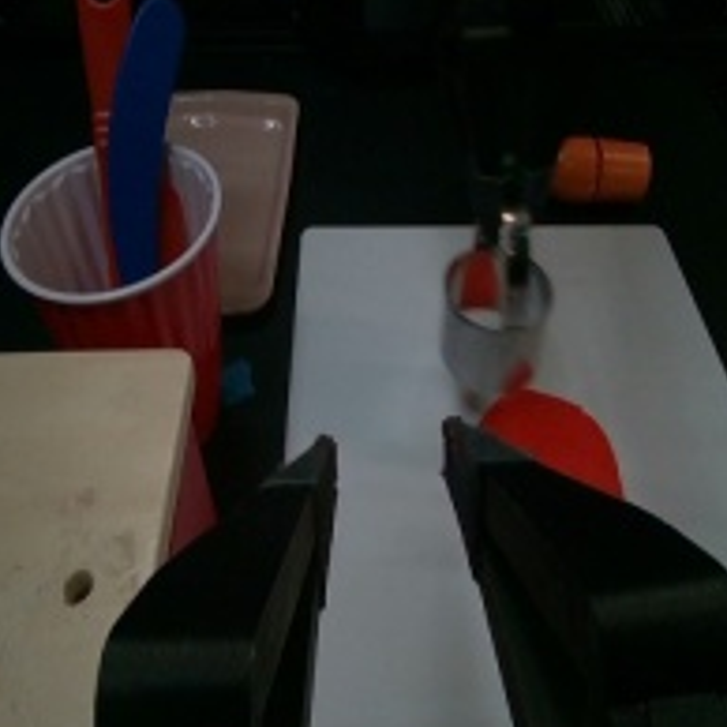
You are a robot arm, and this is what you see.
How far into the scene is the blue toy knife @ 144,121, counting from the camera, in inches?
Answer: It's 11.3 inches away.
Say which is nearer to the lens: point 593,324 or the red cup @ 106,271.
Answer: Looks like the red cup @ 106,271.
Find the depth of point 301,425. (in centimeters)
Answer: Roughly 33.3 centimeters from the viewpoint.
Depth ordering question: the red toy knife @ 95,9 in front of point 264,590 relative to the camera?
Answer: nope
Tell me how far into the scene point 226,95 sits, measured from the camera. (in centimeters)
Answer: Its depth is about 51.7 centimeters.
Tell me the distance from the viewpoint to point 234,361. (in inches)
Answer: Maybe 14.2 inches.
